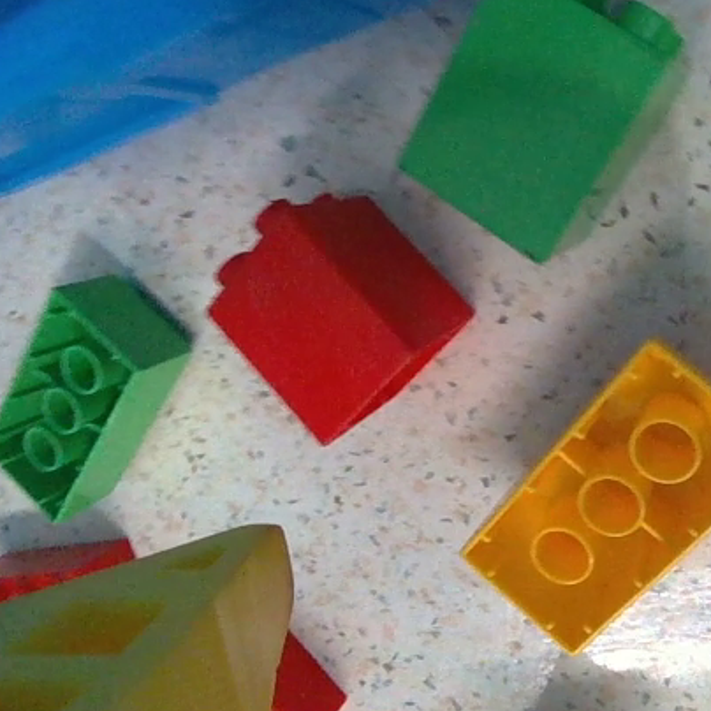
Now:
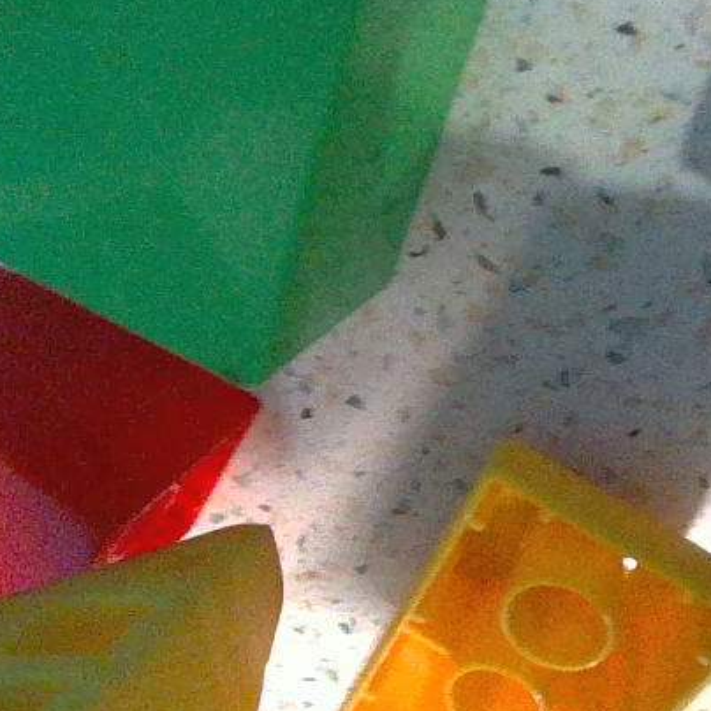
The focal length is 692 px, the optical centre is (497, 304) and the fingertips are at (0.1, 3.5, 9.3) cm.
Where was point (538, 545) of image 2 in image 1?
[661, 401]
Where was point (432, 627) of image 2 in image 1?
[575, 455]
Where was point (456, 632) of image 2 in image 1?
[591, 460]
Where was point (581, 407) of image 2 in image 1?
[690, 338]
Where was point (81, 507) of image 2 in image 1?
[401, 333]
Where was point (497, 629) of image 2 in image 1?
[624, 452]
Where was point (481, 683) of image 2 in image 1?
[603, 492]
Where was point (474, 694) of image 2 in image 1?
[596, 499]
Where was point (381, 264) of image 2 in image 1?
[582, 228]
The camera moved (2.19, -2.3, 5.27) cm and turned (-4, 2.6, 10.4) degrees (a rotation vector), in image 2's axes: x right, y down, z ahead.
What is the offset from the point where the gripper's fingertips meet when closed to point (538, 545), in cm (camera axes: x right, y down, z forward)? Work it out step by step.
Match in image 1: (661, 401)
Lens distortion: small
Without the rotation = (661, 401) rotated by (4, -2.6, -10.4) degrees = (638, 324)
Shift in y = 324 - 545 = -221 px
Pixels from centre = 324 - 304 = 20 px
Depth = (focal length × move down - pixels from centre × move ahead) / shift = (692 × (-2.3) - 20 × 5.27) / (-221) = (-1591.6 - 105.4) / (-221) = -1697 / (-221) = 7.7 cm
Right of the camera = (x - centre x) × depth / focal length = (538 - 497) × 7.7 / 692 = 0.5 cm
Down from the camera = (y - centre y) × depth / focal length = (545 - 304) × 7.7 / 692 = 2.7 cm
Offset = (right, down, depth) - fingertips = (0.5, 2.7, 7.7) - (0.1, 3.5, 9.3) = (0.4, -0.8, -1.6) cm
Between the fingers? maybe
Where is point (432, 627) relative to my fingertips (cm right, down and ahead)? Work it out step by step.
Match in image 1: (575, 455)
Lens distortion: small
Without the rotation = (575, 455) rotated by (4, -2.6, -10.4) degrees = (564, 391)
Shift in y = 391 - 627 = -236 px
Pixels from centre = 391 - 304 = 87 px
Depth = (focal length × move down - pixels from centre × move ahead) / shift = (692 × (-2.3) - 87 × 5.27) / (-236) = (-1591.6 - 458.49) / (-236) = -2050.09 / (-236) = 8.7 cm
Right of the camera = (x - centre x) × depth / focal length = (432 - 497) × 8.7 / 692 = -0.8 cm
Down from the camera = (y - centre y) × depth / focal length = (627 - 304) × 8.7 / 692 = 4.1 cm
Offset = (right, down, depth) - fingertips = (-0.8, 4.1, 8.7) - (0.1, 3.5, 9.3) = (-0.9, 0.6, -0.6) cm
Between the fingers? yes
